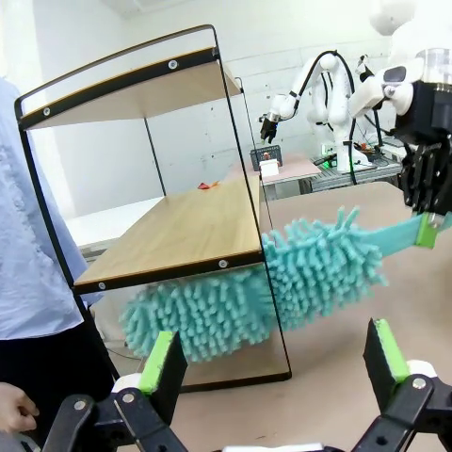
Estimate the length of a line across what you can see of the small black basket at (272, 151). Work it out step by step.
Actual size ≈ 19.7 cm
Opposite edges: (251, 161), (281, 154)
Apparent size = √((281 - 251)² + (161 - 154)²) = 31 px
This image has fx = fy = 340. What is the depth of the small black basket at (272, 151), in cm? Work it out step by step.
Distance from the camera = focal length × actual size / apparent size = 340 × 19.7 / 31 = 216.1 cm
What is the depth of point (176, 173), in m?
3.53
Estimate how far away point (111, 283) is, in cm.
32.2
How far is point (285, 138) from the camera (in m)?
3.37
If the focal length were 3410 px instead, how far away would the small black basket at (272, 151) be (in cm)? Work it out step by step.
Distance from the camera = focal length × actual size / apparent size = 3410 × 19.7 / 31 = 2167.0 cm
